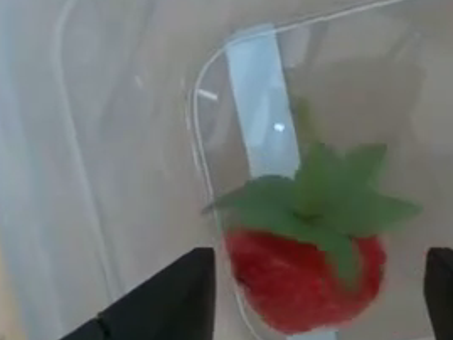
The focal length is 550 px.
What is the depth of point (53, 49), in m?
0.129
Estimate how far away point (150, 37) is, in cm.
12.7
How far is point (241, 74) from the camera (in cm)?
12.7
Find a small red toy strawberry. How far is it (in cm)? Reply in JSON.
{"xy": [307, 221], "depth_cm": 11.6}
